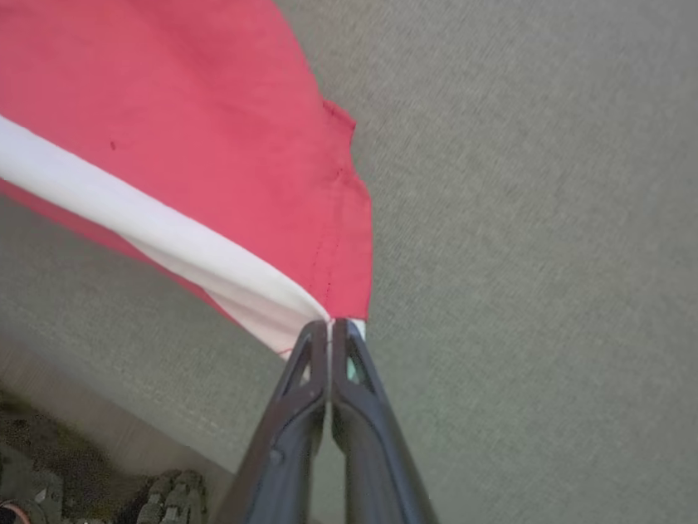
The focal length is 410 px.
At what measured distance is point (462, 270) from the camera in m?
0.216

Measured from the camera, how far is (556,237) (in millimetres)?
227

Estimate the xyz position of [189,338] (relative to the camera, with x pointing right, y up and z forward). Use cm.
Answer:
(-8.2, -3.9, 20.2)

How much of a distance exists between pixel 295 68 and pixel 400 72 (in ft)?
0.201

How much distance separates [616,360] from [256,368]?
0.192 metres

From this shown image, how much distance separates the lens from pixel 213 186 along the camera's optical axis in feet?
0.608

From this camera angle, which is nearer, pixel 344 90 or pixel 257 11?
pixel 257 11

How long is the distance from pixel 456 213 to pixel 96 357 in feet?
0.668

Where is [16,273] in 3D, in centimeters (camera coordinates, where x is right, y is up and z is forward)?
(-17.4, -0.6, 20.1)

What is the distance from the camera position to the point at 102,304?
0.202 meters

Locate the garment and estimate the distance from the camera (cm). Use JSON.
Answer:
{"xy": [190, 117], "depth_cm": 19.3}

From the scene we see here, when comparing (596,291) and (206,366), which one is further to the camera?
(596,291)

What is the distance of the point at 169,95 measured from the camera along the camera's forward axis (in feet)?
0.632

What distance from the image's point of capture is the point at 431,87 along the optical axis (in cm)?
23.0

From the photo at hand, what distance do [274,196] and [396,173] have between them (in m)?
0.068

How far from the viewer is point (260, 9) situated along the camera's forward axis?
0.641 feet

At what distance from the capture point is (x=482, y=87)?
0.771ft

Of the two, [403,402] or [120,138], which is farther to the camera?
[403,402]
